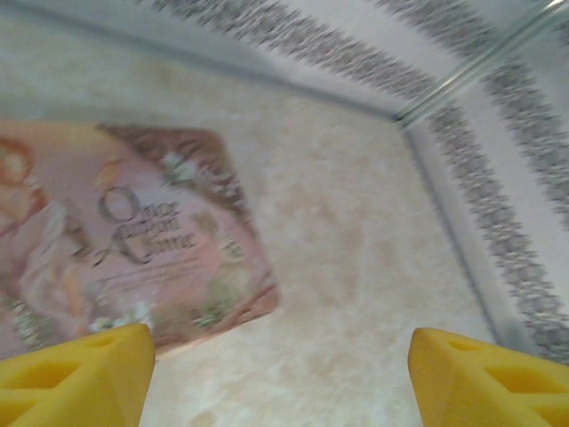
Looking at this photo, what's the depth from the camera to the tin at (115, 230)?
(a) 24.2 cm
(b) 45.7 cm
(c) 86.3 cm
a
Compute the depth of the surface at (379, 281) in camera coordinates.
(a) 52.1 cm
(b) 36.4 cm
a
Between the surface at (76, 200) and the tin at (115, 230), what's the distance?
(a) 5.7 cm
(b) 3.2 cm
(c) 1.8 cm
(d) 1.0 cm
b
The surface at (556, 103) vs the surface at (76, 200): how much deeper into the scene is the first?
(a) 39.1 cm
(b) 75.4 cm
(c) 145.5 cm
a
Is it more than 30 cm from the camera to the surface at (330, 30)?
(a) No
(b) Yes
b
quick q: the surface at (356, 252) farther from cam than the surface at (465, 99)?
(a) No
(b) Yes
a
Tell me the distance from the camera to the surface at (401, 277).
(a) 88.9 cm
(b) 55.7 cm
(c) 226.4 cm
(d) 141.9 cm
b
